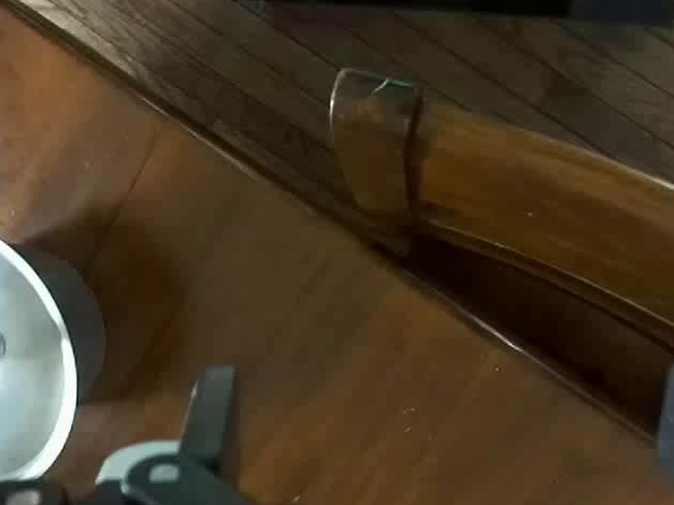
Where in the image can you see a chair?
[612,196]

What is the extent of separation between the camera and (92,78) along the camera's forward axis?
0.558m

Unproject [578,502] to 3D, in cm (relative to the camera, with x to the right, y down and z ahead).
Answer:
(16.2, 16.8, 52.6)

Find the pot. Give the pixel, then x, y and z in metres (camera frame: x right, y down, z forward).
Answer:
[81, 314], at (-0.175, 0.042, 0.530)

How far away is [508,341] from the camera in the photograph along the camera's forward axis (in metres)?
0.523

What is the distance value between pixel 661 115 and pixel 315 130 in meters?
0.545

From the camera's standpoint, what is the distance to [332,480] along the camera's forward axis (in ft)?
1.835

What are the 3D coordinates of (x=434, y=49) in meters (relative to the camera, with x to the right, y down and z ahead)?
(0.156, -0.325, 1.304)

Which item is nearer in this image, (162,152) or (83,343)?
(83,343)

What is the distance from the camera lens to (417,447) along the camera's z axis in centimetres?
54.4

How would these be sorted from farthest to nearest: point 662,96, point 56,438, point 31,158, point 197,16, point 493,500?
point 197,16 → point 662,96 → point 31,158 → point 493,500 → point 56,438

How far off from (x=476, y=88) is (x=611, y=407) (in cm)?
86.3

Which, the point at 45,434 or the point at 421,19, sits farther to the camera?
the point at 421,19

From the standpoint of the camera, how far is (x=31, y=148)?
1.884 ft

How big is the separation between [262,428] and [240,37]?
95.5cm

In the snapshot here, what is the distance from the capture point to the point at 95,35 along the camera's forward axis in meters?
1.433

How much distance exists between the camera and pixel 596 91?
1.258 metres

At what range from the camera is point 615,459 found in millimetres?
518

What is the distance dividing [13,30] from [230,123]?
0.833 m
